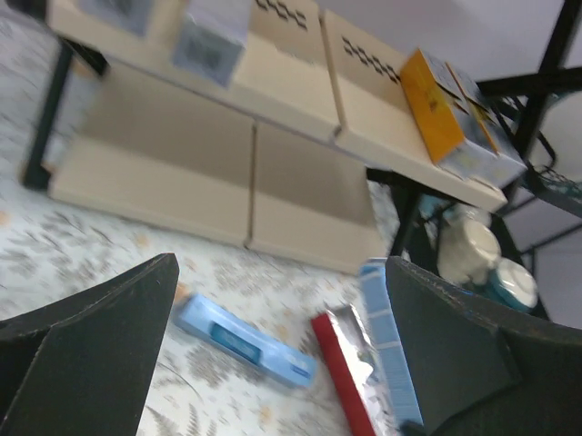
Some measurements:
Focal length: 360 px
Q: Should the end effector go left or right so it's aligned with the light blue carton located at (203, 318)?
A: left
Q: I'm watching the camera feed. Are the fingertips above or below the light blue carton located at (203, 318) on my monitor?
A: above
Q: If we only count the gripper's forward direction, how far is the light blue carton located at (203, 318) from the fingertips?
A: 7.4 cm
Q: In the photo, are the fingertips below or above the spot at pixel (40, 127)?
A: below
